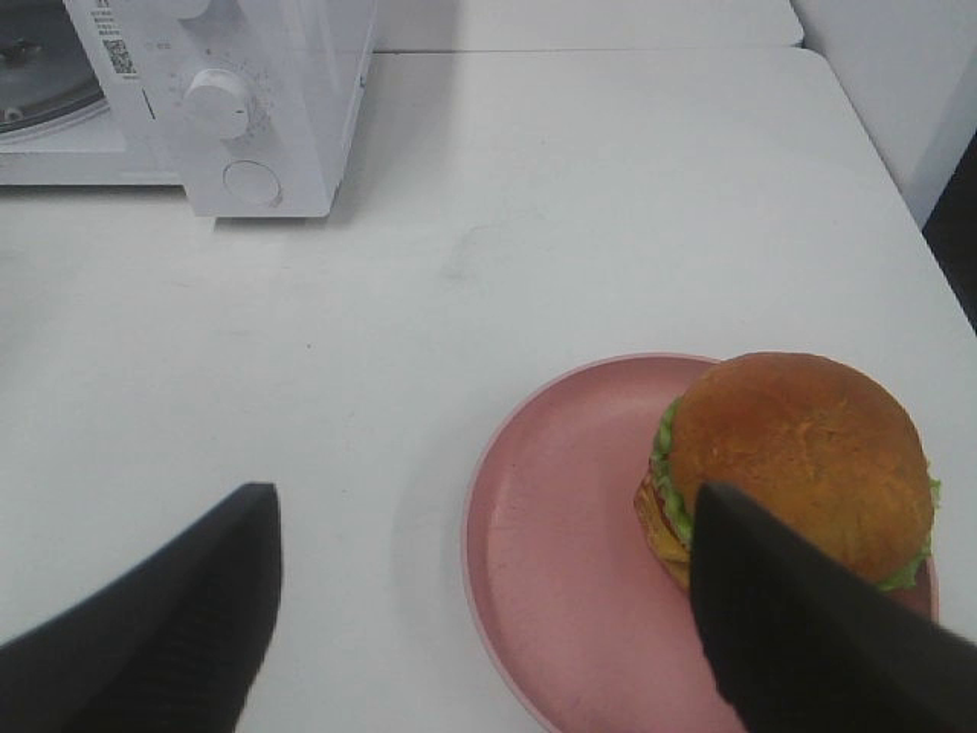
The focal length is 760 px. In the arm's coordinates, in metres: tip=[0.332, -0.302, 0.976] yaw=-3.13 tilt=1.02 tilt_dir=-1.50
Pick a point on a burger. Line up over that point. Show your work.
Burger: pixel (796, 468)
Going straight down, the gripper lands: below the image
Offset right in the image ≈ 0.106 m
Offset up in the image ≈ 0.086 m
Image right, in the arm's axes = (cos(yaw), sin(yaw)) = (cos(-3.13), sin(-3.13)) = (-1.000, -0.012)
Image up, in the arm's axes = (-sin(yaw), cos(yaw)) = (0.012, -1.000)
Move = offset right · image right + offset up · image up = 0.106 · (-1.000, -0.012) + 0.086 · (0.012, -1.000) = (-0.105, -0.087) m
Goal = tip + move = (0.332, -0.302) + (-0.105, -0.087) = (0.227, -0.389) m
Distance to move = √((-0.105)² + (-0.087)²) = 0.136 m
Lined up already (within 0.02 m)? 0.136 ≥ 0.02, so no
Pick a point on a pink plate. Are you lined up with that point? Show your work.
Pink plate: pixel (556, 588)
Going straight down, the gripper lands: below the image
Offset right in the image ≈ 0.017 m
Offset up in the image ≈ 0.075 m
Image right, in the arm's axes = (cos(yaw), sin(yaw)) = (cos(-3.13), sin(-3.13)) = (-1.000, -0.012)
Image up, in the arm's axes = (-sin(yaw), cos(yaw)) = (0.012, -1.000)
Move = offset right · image right + offset up · image up = 0.017 · (-1.000, -0.012) + 0.075 · (0.012, -1.000) = (-0.016, -0.075) m
Goal = tip + move = (0.332, -0.302) + (-0.016, -0.075) = (0.316, -0.377) m
Distance to move = √((-0.016)² + (-0.075)²) = 0.077 m
Lined up (within 0.02 m)? 0.077 ≥ 0.02, so no
